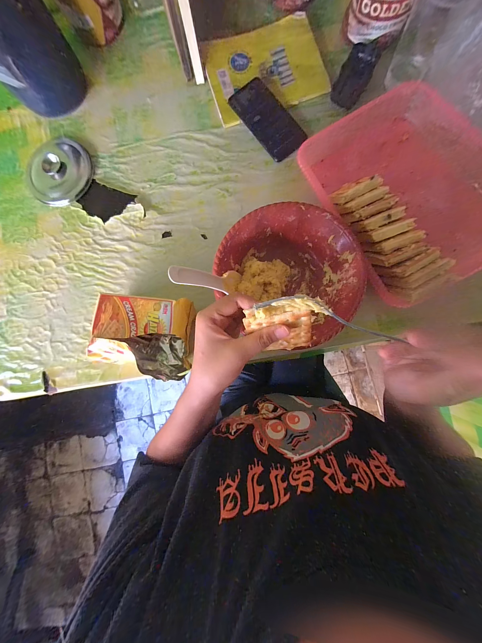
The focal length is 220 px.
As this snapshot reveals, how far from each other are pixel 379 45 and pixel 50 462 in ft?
6.403

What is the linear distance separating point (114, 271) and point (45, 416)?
4.413 feet

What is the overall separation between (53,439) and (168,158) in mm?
1514

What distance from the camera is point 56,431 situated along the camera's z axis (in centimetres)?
118.5

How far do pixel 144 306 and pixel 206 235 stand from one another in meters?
0.173

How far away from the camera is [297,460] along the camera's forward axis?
222 millimetres

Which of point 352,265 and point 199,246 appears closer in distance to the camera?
point 352,265

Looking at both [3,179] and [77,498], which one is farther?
[77,498]

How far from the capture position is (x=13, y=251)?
0.422 meters

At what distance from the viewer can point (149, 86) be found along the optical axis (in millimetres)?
432

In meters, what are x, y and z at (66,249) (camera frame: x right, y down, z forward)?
(-0.335, -0.139, 0.415)

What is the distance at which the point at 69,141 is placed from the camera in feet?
1.420

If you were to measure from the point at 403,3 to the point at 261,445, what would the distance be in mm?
695

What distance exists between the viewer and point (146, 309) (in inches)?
12.91

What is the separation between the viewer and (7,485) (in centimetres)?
120.6

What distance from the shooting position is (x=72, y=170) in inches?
16.88

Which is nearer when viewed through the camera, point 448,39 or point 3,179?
point 448,39

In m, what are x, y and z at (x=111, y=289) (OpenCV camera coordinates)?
(-0.241, -0.059, 0.401)

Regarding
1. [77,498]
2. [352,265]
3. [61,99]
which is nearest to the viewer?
[352,265]

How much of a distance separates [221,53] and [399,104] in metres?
0.341

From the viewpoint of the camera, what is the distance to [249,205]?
39.9 centimetres

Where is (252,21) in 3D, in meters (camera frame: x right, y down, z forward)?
(0.022, -0.598, 0.432)

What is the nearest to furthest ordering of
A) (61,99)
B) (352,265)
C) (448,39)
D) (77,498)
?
1. (352,265)
2. (448,39)
3. (61,99)
4. (77,498)
